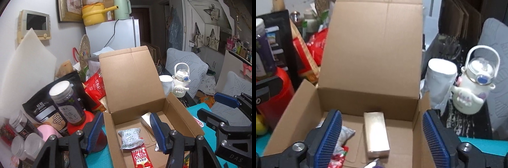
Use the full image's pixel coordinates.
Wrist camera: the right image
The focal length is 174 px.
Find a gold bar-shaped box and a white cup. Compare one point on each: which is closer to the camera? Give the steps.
Gold bar-shaped box: pixel (376, 139), depth ≈ 33.2 cm
White cup: pixel (439, 82), depth ≈ 41.7 cm
Depths: 33.2 < 41.7
Closer: gold bar-shaped box
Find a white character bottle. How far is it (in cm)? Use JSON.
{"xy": [474, 88], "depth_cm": 39.4}
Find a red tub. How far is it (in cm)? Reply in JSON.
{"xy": [279, 99], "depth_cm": 30.4}
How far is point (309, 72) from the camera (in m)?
0.398
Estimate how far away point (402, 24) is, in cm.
40.1
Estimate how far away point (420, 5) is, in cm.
40.9
